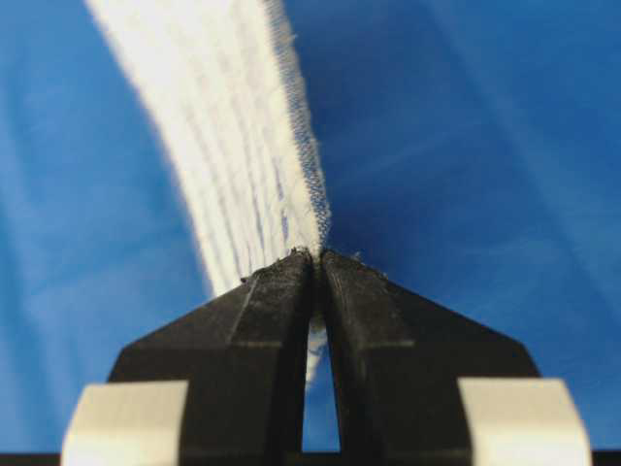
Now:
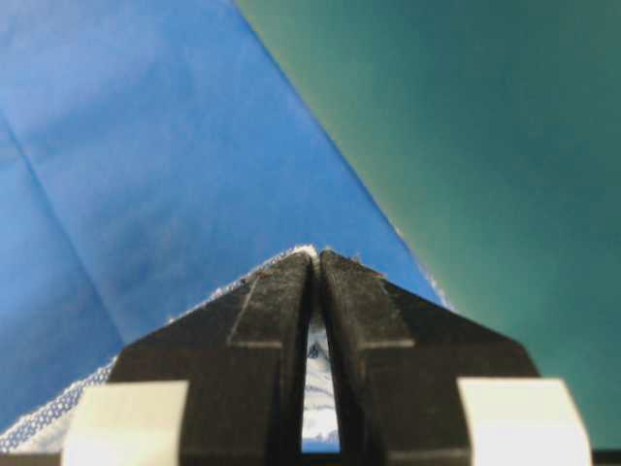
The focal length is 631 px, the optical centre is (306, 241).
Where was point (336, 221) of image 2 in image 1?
out of view
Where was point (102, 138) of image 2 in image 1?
out of view
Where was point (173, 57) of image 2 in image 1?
out of view
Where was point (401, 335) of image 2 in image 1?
on the gripper
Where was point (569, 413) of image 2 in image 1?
on the gripper
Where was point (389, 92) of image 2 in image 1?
out of view
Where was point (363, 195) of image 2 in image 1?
out of view
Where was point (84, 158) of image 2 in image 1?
out of view
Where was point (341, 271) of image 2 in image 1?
on the gripper
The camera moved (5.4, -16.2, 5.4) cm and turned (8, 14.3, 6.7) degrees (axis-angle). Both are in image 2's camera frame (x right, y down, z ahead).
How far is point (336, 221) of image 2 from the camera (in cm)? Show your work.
Match in image 1: out of view, so can't triangulate
Depth ~ 38.4 cm
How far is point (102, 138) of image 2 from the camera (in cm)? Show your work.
Match in image 1: out of view, so can't triangulate
Depth ~ 40.8 cm
